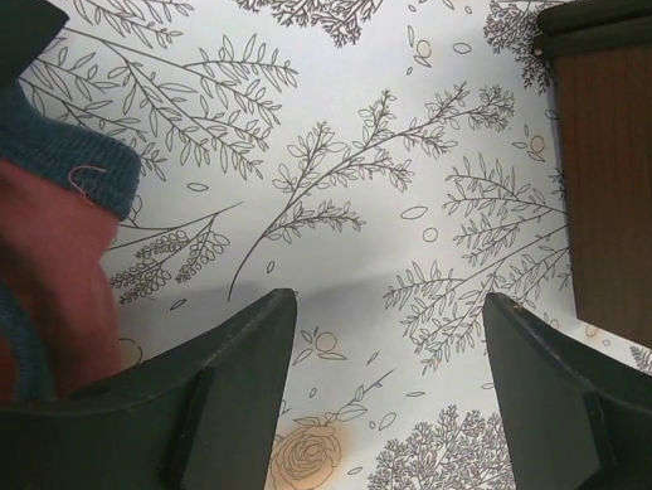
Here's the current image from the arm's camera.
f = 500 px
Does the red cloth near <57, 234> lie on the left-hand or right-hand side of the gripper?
Left
